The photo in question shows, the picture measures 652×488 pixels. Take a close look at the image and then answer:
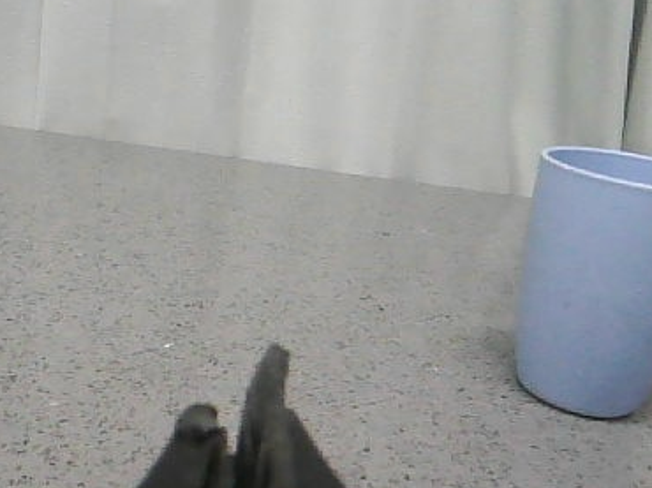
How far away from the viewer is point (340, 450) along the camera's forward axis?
0.325 m

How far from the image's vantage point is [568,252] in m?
0.367

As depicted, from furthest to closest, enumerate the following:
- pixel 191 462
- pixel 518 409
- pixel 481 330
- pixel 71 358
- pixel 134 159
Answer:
pixel 134 159 > pixel 481 330 > pixel 518 409 > pixel 71 358 > pixel 191 462

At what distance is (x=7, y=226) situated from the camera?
0.513 metres

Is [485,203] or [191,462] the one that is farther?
[485,203]

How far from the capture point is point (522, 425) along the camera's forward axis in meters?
0.370

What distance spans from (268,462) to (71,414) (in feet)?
0.782

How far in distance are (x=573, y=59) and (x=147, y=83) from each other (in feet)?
1.209

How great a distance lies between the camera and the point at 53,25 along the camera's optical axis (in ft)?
2.424

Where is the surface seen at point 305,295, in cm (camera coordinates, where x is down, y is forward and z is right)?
(2.8, 47.7, -1.1)

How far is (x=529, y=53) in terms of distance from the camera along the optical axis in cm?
76.8

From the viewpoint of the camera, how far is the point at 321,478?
97 mm

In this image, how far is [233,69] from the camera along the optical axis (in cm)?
76.1

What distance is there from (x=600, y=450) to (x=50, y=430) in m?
0.218

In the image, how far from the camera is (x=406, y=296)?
1.654 feet

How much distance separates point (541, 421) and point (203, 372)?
0.478ft

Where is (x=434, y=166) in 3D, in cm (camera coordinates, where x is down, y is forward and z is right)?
(-7.0, 80.0, 9.8)

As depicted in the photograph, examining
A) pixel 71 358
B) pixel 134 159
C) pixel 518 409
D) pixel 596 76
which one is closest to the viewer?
pixel 71 358

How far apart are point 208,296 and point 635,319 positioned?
207 mm

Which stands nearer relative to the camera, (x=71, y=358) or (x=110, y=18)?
(x=71, y=358)

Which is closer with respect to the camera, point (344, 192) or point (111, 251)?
point (111, 251)

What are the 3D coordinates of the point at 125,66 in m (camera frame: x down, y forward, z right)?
(-0.157, 0.754, -0.176)

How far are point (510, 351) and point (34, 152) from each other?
436 millimetres
